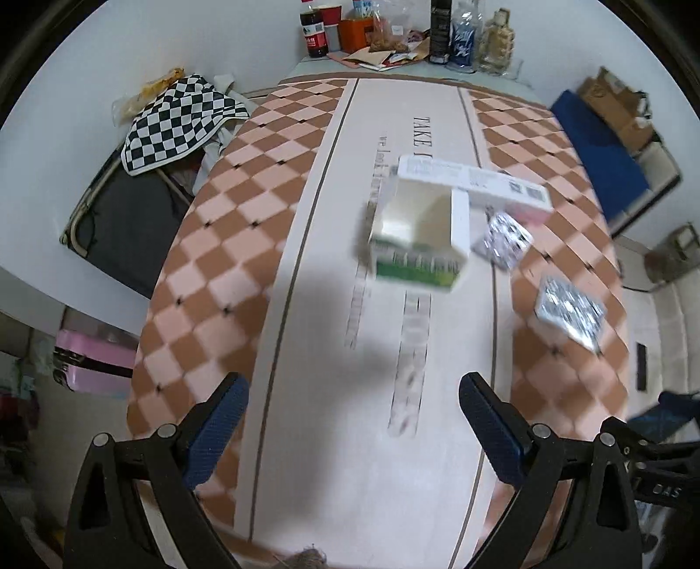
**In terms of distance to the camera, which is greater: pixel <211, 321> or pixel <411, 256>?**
pixel <211, 321>

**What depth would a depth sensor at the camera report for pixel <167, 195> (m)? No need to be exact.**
0.74

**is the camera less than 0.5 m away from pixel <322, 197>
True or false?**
True

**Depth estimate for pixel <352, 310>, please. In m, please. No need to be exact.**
0.26

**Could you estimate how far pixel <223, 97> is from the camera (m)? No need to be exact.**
0.68

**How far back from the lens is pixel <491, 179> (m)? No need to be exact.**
0.27

